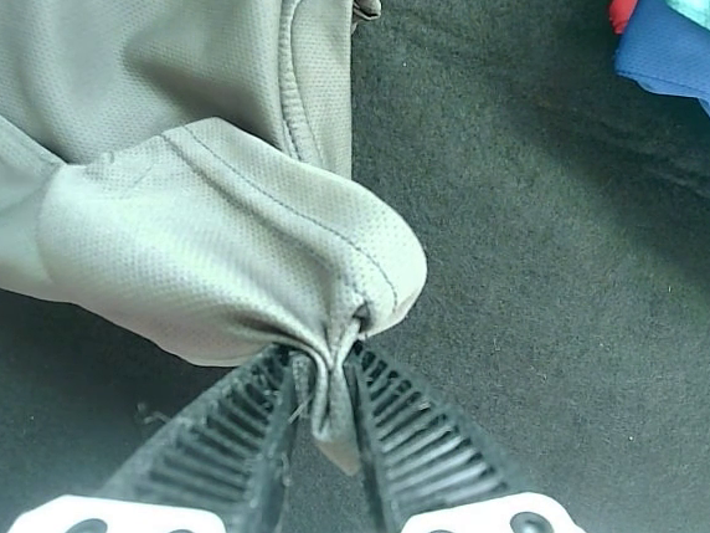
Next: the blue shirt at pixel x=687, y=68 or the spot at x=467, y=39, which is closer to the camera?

the blue shirt at pixel x=687, y=68

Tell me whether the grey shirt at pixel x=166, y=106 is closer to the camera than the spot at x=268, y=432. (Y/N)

N

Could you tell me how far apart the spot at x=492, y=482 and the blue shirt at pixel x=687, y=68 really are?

15.4 cm

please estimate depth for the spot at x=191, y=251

12.8 cm

